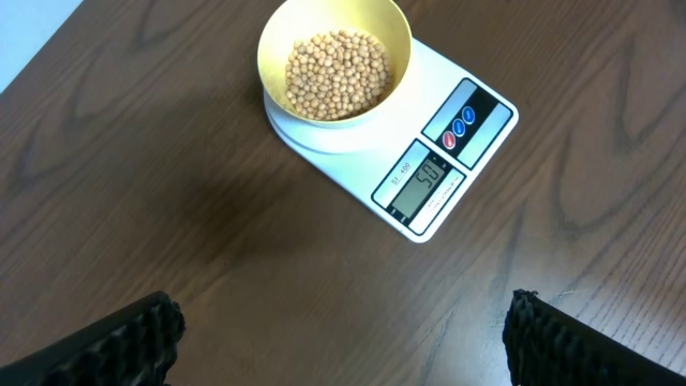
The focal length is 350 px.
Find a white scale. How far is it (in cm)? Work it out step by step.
Location: (408, 159)
Endpoints: (335, 180), (433, 51)
Span in pixels = √((433 − 335)² + (180 − 51)²) = 162 px
Actual span ≈ 15.0 cm
Distance = focal length × actual span ÷ span in pixels = 350 × 15.0 ÷ 162 = 32.4 cm
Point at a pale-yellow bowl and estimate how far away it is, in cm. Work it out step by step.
Location: (303, 17)
Endpoints: (258, 63), (408, 63)
Span in pixels = 408 − 258 = 150 px
Actual span ≈ 11.6 cm
Distance = focal length × actual span ÷ span in pixels = 350 × 11.6 ÷ 150 = 27.1 cm
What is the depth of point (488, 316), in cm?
28.8
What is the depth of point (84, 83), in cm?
38.4
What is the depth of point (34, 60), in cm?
39.9
